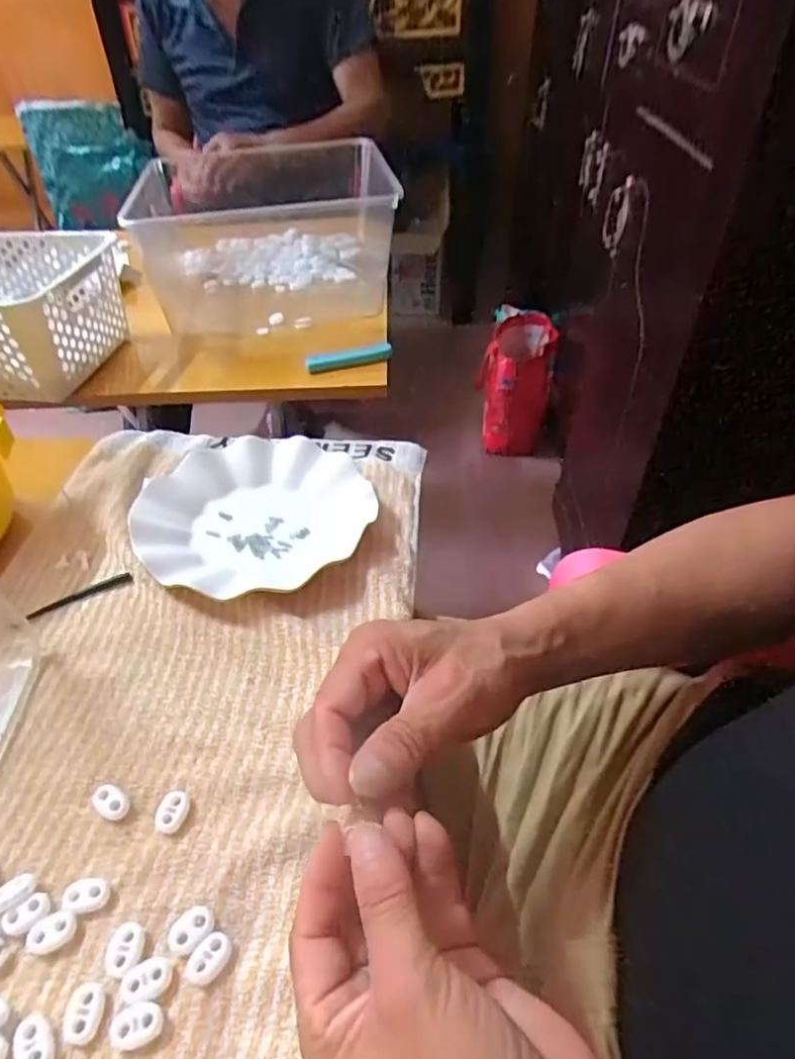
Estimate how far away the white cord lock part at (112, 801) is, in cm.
34.0
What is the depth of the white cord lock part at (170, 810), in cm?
33.3
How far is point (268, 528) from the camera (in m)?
0.48
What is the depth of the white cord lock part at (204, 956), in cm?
28.4
